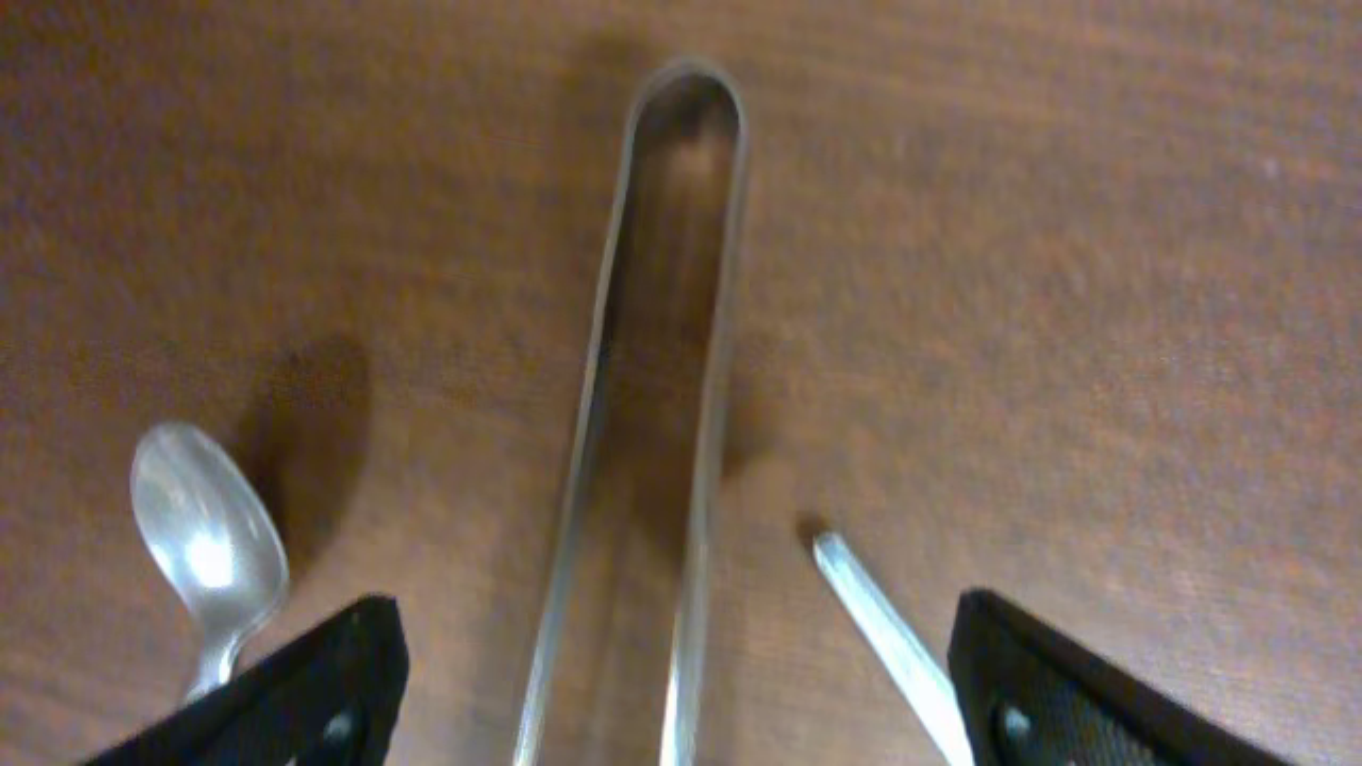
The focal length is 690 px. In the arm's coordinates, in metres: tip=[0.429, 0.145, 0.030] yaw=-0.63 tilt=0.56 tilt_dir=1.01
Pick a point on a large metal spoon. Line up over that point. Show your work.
Large metal spoon: at (209, 535)
Where the gripper would land: (686, 579)
Error right in the picture ≈ -0.083 m
Error up in the picture ≈ 0.009 m
Picture right, in the arm's axes = (cos(yaw), sin(yaw)) = (cos(-0.63), sin(-0.63)) = (0.808, -0.589)
Picture up, in the arm's axes = (-sin(yaw), cos(yaw)) = (0.589, 0.808)
Move = error right × picture right + error up × picture up = -0.083 × (0.808, -0.589) + 0.009 × (0.589, 0.808) = (-0.062, 0.056) m
Goal = tip + move = (0.429, 0.145) + (-0.062, 0.056) = (0.367, 0.201) m
Length of the move = √((-0.062)² + 0.056²) = 0.084 m
Already lined up (within 0.02 m)? 0.084 ≥ 0.02, so no
